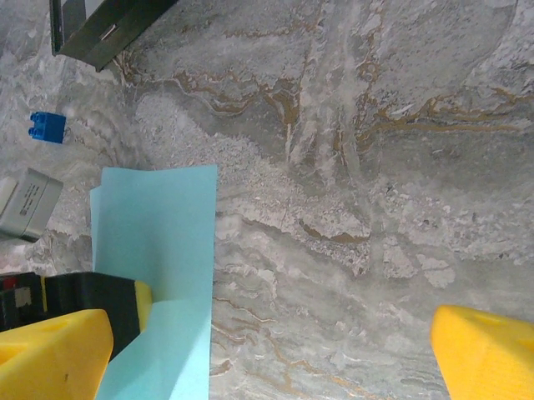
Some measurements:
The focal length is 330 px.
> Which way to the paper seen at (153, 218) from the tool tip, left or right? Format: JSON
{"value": "left"}
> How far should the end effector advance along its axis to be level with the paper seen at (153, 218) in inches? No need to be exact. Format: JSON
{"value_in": 6}
